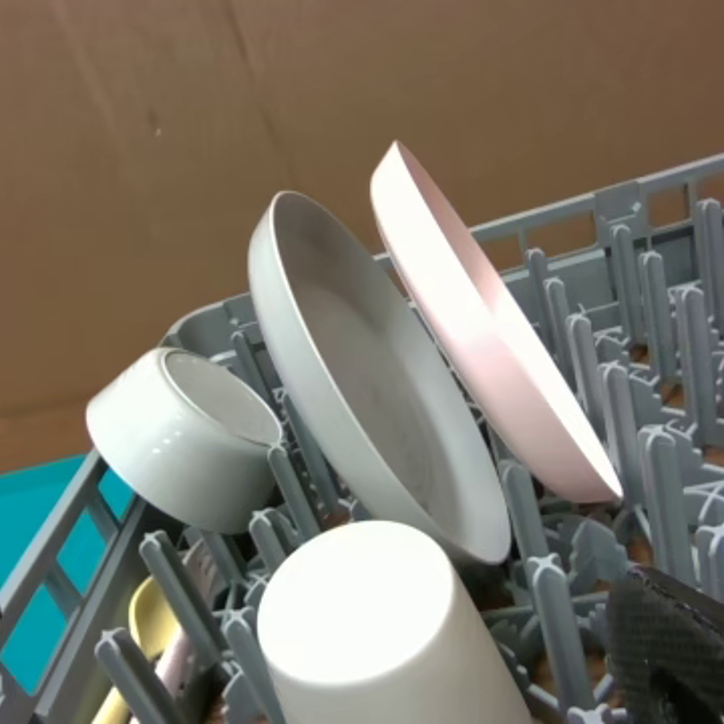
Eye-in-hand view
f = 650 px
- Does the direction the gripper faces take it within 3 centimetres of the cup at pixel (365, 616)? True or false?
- false
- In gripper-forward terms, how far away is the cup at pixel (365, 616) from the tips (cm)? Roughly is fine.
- 5 centimetres from the fingertips.
